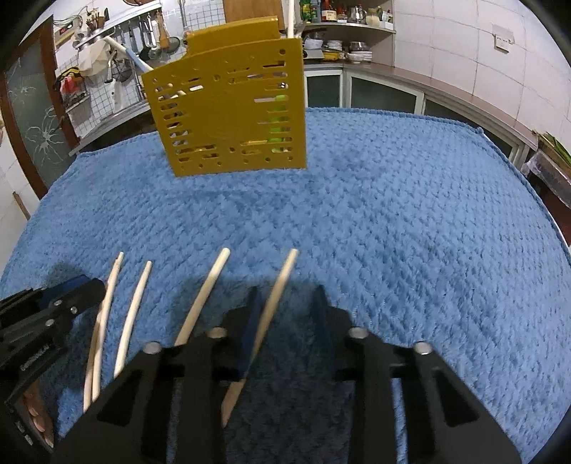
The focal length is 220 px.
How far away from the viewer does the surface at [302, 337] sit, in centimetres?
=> 11.0
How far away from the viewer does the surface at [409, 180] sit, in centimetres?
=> 19.3
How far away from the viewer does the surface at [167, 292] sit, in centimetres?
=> 13.2
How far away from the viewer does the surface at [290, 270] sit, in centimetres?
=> 13.9
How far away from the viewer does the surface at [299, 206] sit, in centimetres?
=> 17.7
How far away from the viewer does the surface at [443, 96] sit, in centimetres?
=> 58.8
